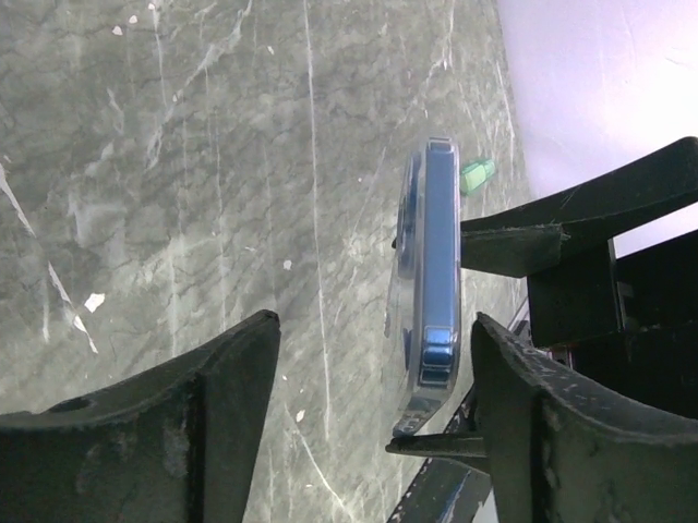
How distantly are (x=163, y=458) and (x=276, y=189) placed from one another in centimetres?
22.6

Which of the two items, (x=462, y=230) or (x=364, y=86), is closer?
(x=462, y=230)

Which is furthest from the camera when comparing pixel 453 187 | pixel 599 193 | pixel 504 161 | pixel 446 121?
pixel 504 161

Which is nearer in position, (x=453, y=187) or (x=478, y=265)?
(x=453, y=187)

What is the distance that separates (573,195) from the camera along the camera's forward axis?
0.179 meters

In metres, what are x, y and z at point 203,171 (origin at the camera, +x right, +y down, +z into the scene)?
(-0.075, -0.047, 0.253)

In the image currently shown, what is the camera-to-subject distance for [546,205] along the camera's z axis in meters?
0.182

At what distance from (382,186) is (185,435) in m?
0.309

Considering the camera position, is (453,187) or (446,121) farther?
(446,121)

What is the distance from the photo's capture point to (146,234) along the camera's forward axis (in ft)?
0.749

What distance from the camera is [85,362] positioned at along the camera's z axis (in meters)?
0.206

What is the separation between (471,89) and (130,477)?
53.2cm

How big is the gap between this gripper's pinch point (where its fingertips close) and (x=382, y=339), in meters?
0.223

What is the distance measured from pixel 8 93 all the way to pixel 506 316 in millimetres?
528

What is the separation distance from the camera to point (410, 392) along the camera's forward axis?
110 mm

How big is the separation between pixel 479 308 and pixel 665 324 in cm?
33.8

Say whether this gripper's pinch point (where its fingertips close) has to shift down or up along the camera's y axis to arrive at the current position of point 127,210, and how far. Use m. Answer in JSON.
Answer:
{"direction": "up", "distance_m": 0.041}

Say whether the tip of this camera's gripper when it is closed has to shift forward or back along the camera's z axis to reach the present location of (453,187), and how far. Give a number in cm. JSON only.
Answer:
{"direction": "back", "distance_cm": 3.1}

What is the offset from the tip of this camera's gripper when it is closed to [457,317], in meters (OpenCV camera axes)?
(0.016, -0.006, -0.046)

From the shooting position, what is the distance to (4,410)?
184 mm

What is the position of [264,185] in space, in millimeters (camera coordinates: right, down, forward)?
(-49, -45, 284)

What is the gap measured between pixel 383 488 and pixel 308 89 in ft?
0.981

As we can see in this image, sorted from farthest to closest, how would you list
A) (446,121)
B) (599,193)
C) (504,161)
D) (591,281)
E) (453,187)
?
(504,161)
(446,121)
(591,281)
(599,193)
(453,187)

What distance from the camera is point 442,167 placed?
12.1 centimetres

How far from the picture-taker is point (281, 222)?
293mm

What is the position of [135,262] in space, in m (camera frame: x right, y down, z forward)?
(-0.096, 0.000, 0.224)

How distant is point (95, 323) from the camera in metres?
0.209
